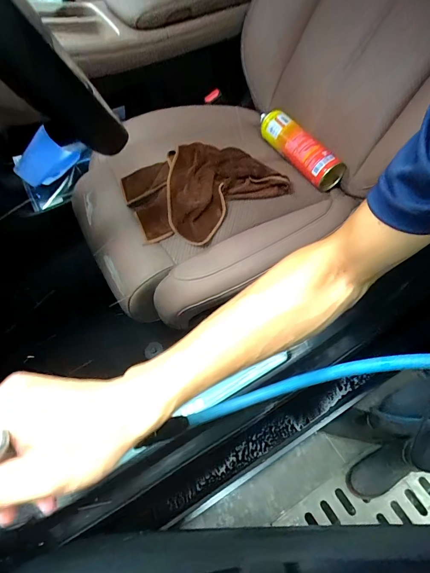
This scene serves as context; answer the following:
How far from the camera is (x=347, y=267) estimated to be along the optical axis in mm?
301

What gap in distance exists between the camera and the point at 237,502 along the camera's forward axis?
1018 mm

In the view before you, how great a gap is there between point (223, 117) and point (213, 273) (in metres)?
0.50

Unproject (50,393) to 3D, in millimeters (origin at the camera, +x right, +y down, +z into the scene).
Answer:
(-105, 68, 212)

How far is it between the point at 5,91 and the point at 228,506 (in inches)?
44.45

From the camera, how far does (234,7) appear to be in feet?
2.37

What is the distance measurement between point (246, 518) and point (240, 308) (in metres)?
0.99

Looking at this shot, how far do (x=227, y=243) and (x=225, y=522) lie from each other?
877 mm

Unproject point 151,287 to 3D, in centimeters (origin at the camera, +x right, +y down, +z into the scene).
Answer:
(-11.1, 0.1, 58.3)

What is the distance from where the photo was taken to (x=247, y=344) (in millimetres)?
275

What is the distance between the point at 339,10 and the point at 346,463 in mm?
1198

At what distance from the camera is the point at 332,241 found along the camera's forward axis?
0.31 metres

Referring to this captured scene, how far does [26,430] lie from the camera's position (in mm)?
191

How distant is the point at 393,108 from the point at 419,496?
1072 mm

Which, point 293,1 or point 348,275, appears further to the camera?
point 293,1

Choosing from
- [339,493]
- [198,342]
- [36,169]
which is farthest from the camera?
[339,493]

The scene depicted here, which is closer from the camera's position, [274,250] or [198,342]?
[198,342]

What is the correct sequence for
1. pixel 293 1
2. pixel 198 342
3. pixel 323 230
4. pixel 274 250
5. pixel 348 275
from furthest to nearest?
pixel 293 1
pixel 323 230
pixel 274 250
pixel 348 275
pixel 198 342

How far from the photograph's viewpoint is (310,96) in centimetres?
77.3

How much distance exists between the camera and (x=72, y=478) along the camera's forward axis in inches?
7.46

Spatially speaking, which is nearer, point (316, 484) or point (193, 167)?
point (193, 167)

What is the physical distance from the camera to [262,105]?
0.81 meters

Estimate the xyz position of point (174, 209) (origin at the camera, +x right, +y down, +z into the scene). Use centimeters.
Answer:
(-7.1, -13.5, 58.0)
